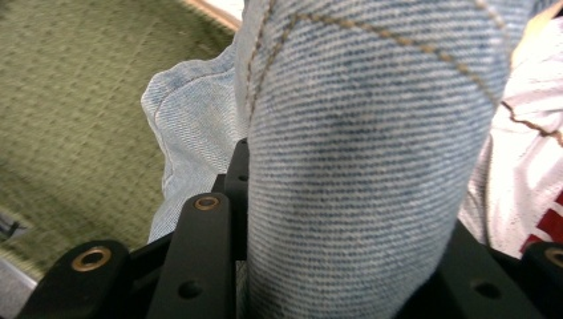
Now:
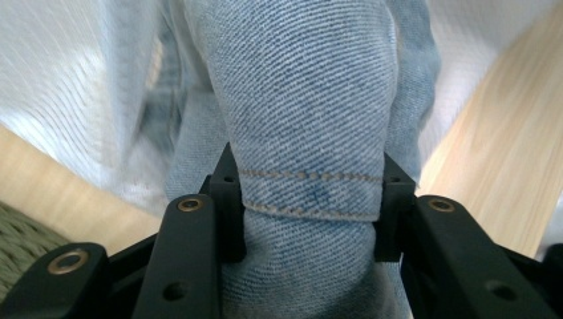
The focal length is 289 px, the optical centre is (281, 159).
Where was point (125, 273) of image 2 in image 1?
on the gripper
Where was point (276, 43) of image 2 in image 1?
out of view
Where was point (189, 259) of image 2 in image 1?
on the gripper
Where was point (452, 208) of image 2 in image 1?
on the gripper
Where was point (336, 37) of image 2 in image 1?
out of view
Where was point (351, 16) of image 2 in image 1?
out of view
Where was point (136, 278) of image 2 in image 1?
on the gripper
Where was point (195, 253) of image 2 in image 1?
on the gripper
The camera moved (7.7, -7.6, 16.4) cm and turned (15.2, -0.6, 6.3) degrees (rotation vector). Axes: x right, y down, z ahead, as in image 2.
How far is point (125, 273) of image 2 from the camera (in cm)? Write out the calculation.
Match in image 1: it moves with the camera, so can't triangulate
Depth: about 6.5 cm
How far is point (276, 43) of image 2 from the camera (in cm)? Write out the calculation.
Match in image 1: out of view, so can't triangulate
Depth: about 6.6 cm
